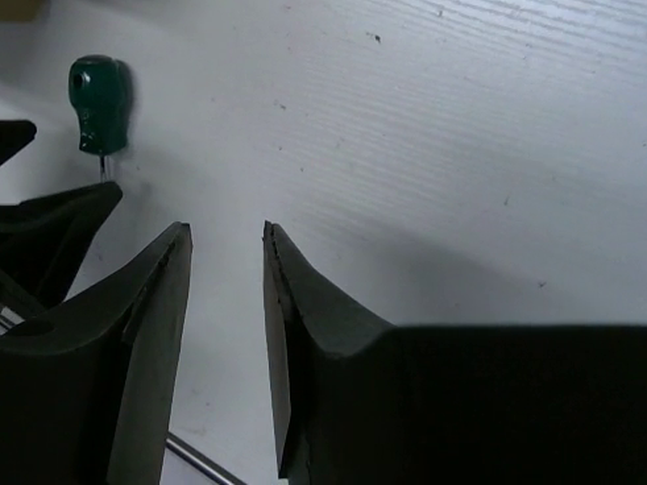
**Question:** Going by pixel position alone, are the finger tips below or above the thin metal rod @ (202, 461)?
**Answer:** Above

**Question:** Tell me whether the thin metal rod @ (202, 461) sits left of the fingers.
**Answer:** Yes

